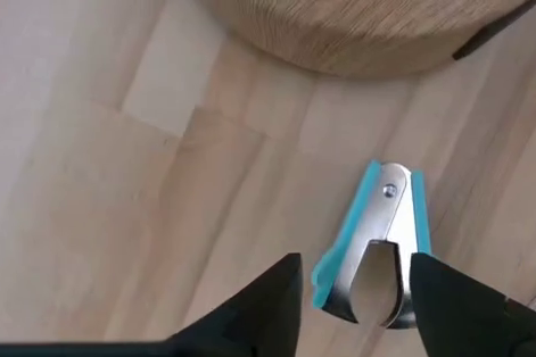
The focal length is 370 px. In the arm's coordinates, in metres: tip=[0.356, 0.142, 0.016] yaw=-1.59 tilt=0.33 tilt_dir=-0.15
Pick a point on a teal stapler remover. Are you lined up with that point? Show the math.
Teal stapler remover: at (381, 214)
Spot straight below the gripper: (352, 262)
Gap right in the picture ≈ 0.011 m
Gap up in the picture ≈ 0.017 m
Picture right, in the arm's axes = (cos(yaw), sin(yaw)) = (cos(-1.59), sin(-1.59)) = (-0.019, -1.000)
Picture up, in the arm's axes = (-sin(yaw), cos(yaw)) = (1.000, -0.019)
Move = gap right × picture right + gap up × picture up = 0.011 × (-0.019, -1.000) + 0.017 × (1.000, -0.019) = (0.017, -0.011) m
Goal = tip + move = (0.356, 0.142) + (0.017, -0.011) = (0.373, 0.131) m
Distance to move = √(0.017² + (-0.011)²) = 0.02025 m
Lined up (within 0.02 m)? 0.02025 ≥ 0.02, so no
